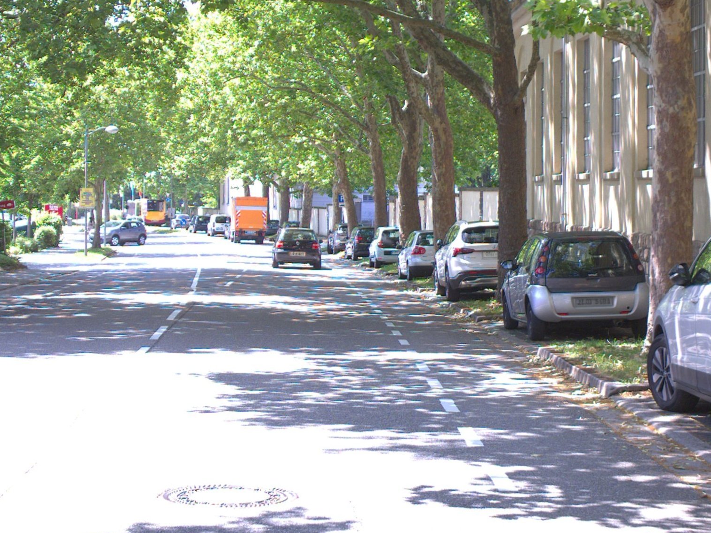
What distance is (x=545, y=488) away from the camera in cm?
982

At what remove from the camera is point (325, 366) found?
59.6ft

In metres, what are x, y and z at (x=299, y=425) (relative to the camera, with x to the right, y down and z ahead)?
(-0.44, 1.25, 12.74)

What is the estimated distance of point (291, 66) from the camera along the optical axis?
6531 centimetres

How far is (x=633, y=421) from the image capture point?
514 inches

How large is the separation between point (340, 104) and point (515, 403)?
49.8 metres

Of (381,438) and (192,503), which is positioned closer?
(192,503)

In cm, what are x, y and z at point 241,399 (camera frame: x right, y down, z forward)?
(-103, 119, 1459)

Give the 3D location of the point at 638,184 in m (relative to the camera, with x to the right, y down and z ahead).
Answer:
(5.89, -1.69, 33.60)

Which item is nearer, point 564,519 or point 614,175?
point 564,519

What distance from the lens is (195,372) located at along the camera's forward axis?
17123 millimetres

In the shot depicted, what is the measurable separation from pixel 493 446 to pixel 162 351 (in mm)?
8952

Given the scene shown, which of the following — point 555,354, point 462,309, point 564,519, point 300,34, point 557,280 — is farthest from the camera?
point 300,34

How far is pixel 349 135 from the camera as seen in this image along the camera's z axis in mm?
75847

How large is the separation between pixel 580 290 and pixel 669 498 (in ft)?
40.1

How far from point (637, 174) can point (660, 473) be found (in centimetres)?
2391

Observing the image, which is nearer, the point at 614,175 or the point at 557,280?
the point at 557,280

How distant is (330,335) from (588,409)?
380 inches

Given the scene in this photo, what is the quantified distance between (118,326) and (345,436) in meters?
12.8

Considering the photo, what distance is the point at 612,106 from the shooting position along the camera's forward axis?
1429 inches

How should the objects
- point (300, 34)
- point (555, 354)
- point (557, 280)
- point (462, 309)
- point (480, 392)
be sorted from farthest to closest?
point (300, 34)
point (462, 309)
point (557, 280)
point (555, 354)
point (480, 392)

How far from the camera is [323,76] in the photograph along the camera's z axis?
2676 inches

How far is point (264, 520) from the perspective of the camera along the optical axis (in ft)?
28.8
